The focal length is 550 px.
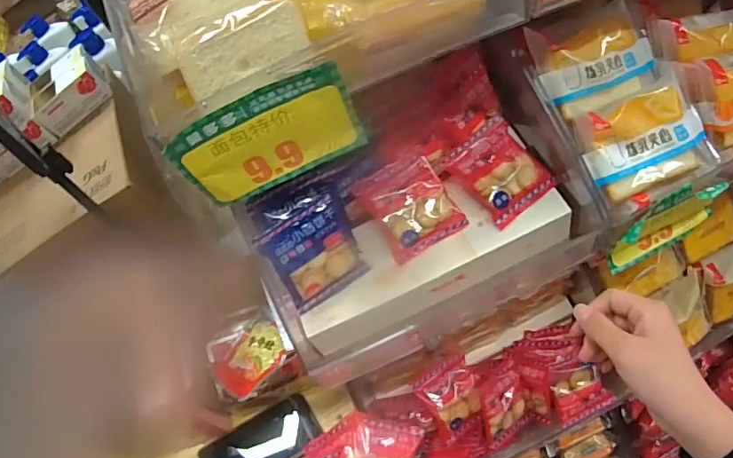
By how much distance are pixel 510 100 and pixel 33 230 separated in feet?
1.851

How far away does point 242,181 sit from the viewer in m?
0.434

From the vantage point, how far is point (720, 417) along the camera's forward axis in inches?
11.86

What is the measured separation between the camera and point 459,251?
0.513 m

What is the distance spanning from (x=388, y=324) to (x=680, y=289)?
0.381 meters

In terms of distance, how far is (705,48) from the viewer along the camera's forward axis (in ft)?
1.589

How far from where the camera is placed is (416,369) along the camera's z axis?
0.621 m

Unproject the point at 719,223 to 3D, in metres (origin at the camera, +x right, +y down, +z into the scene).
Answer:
(0.460, -0.016, 0.609)

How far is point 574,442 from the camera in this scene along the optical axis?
68.7cm

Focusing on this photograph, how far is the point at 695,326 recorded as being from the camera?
0.608 meters

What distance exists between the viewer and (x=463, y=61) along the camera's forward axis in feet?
1.825

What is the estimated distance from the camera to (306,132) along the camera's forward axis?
0.416m

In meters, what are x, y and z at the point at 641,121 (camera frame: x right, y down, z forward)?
(0.253, -0.104, 0.456)

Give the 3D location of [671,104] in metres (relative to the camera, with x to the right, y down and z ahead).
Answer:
(0.286, -0.123, 0.451)
